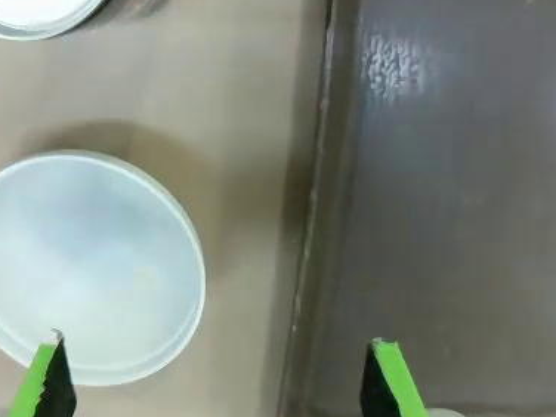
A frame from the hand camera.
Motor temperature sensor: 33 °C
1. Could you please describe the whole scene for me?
The view looks down on a beige surface on the left and a dark grey-brown, slightly shiny area with a raised edge on the right. A round, pale object sits on the beige side, with part of another round item in the top left corner. Two black and bright green gripper fingers reach in from the bottom.
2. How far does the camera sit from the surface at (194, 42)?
Looks like 23.2 centimeters.
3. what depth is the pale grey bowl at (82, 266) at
Estimated at 26.9 centimeters.
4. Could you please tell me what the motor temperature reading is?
It is 33 °C.
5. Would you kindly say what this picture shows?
It shows a close overhead view of a round, whitish dish-like object on a beige surface beside a dark, flat area, with green-tipped gripper fingers at the bottom edge.
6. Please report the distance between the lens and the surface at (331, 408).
The depth is 31.0 centimeters.
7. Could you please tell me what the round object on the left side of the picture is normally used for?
It looks like a bowl or lidded container, which is normally used for holding food.
